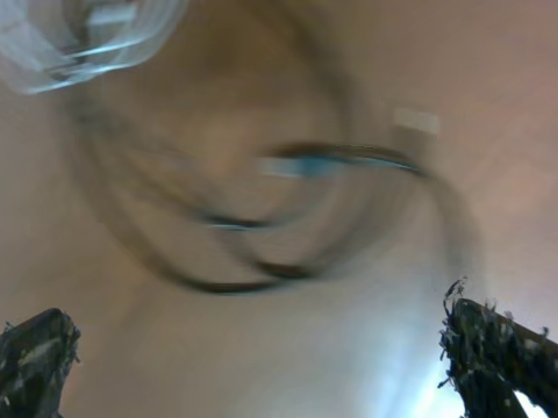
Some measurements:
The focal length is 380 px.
Can you tell if the spot at pixel (262, 295) is more than 0.2 m away from the camera?
Answer: yes
Quick one: depth of the spot at pixel (548, 23)?
Answer: It's 0.254 m away.
For the log: distance between the spot at pixel (262, 295) and the spot at pixel (191, 244)?
Answer: Around 0.067 m, point to point.
How far back from the lens is the spot at pixel (191, 244)?
Answer: Looks like 0.289 m.
